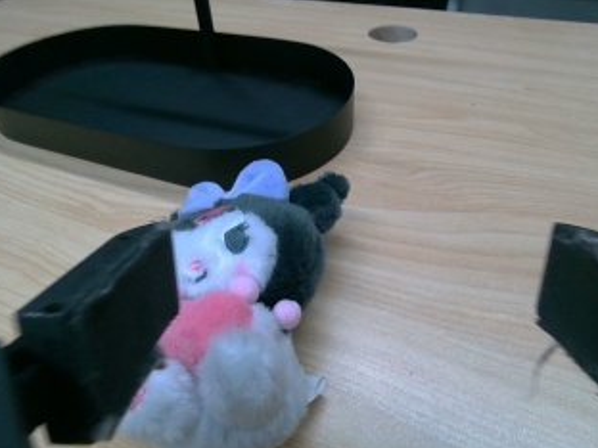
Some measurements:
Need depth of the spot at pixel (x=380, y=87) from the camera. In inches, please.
13.1
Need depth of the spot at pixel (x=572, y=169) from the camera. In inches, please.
9.4
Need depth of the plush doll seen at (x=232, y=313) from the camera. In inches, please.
4.9
